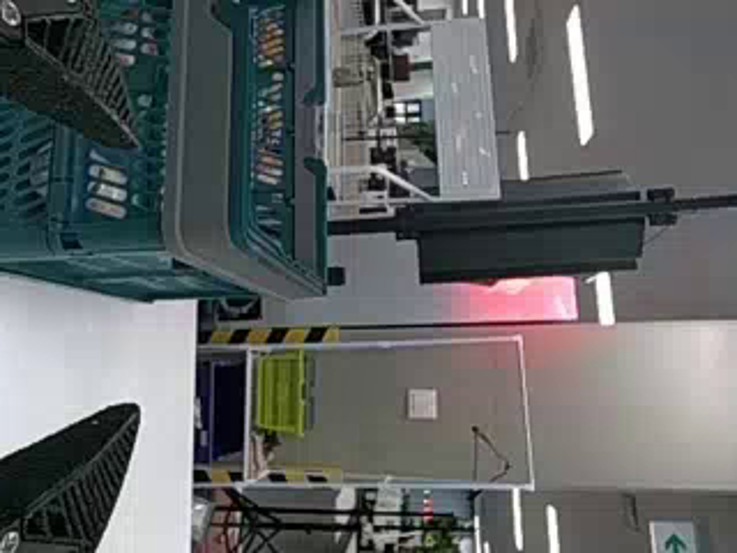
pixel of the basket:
(190, 173)
